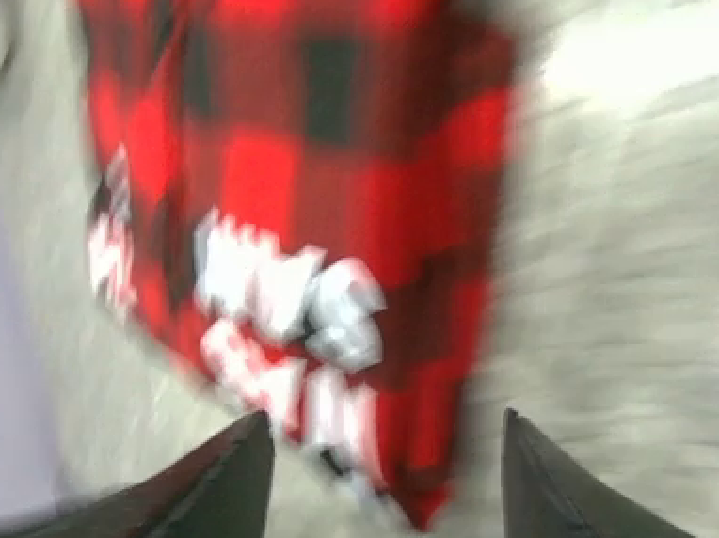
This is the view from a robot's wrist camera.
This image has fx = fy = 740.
Prompt: does the checked fabric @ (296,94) fall within 2 in of gripper tips
(yes/no)
Response: No.

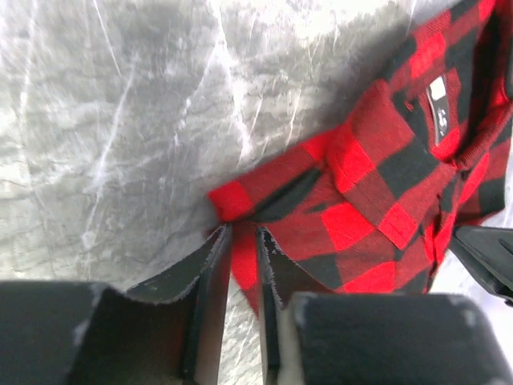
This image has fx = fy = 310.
Prompt: does the red-and-black flannel shirt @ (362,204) fall within 2 in of gripper tips
(yes/no)
Response: No.

